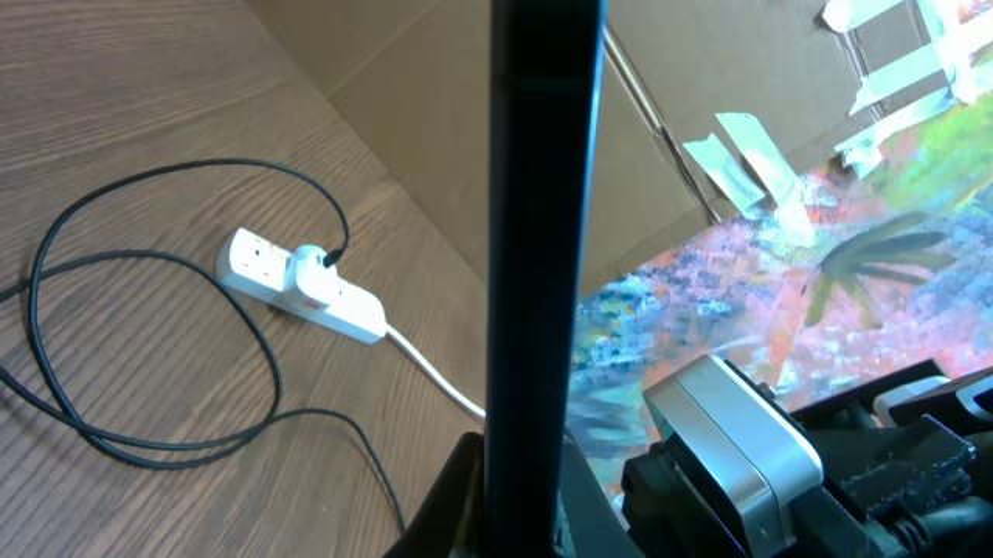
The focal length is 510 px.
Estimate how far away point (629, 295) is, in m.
1.054
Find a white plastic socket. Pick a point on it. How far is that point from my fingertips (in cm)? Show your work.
Where the fingertips would meet: at (492, 458), depth ~ 9.5 cm
White plastic socket: at (281, 278), depth ~ 50.9 cm
Forward = object depth - fingertip depth = 50.9 - 9.5 = 41.4 cm
Right of the fingertips ~ -21.8 cm
Down from the fingertips ~ -3.6 cm
Distance = sqrt(forward**2 + right**2 + down**2) = sqrt(41.4**2 + (-21.8)**2 + (-3.6)**2) = 46.9 cm
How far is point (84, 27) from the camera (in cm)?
49.9
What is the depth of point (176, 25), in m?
0.621
